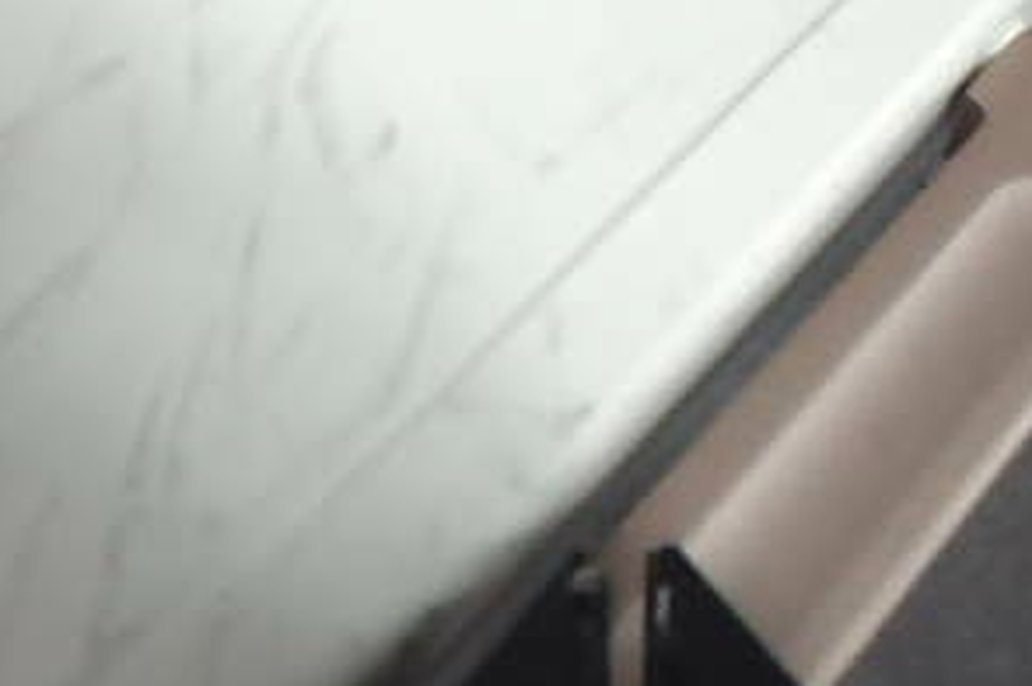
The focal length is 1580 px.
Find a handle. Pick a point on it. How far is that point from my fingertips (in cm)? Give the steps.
Where the fingertips would meet: at (641, 600), depth ≈ 12.3 cm
Handle: at (991, 327), depth ≈ 15.2 cm
Ahead = object depth - fingertip depth = 15.2 - 12.3 = 2.9 cm
Right of the fingertips ≈ 3.4 cm
Down from the fingertips ≈ -1.9 cm
Distance = √(ahead² + right² + down²) = √(2.9² + 3.4² + (-1.9)²) = 4.9 cm
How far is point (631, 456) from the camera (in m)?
0.134
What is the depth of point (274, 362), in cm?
12.8
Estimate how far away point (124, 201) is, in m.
0.134
